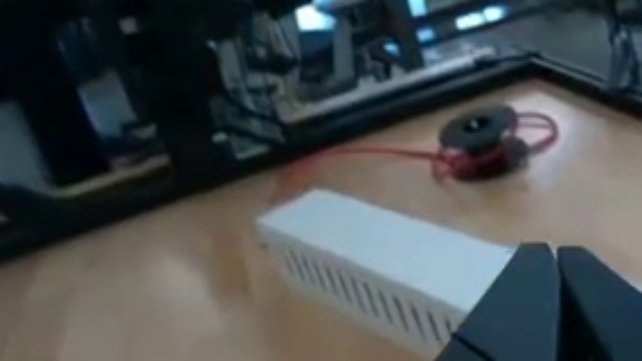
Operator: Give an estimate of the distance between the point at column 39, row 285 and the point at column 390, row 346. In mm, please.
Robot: About 372 mm, straight-line.
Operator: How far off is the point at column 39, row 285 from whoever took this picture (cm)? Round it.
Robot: Depth: 68 cm.
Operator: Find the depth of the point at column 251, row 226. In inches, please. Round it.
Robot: Depth: 26 in.
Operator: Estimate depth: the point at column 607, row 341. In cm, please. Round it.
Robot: Approximately 7 cm.
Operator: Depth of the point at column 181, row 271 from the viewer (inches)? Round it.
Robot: The point at column 181, row 271 sits about 24 in away.
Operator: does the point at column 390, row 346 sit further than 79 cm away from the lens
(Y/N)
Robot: N
